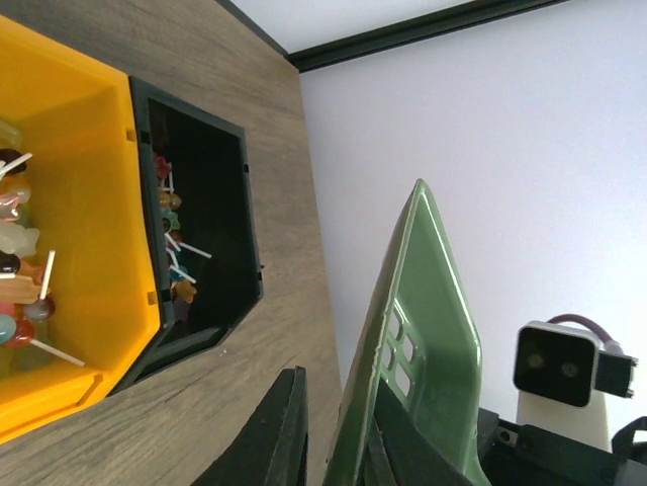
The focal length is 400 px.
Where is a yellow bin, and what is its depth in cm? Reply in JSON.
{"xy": [64, 98], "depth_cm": 20.6}
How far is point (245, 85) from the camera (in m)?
0.51
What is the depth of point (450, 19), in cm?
65.0
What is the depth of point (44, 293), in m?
0.21
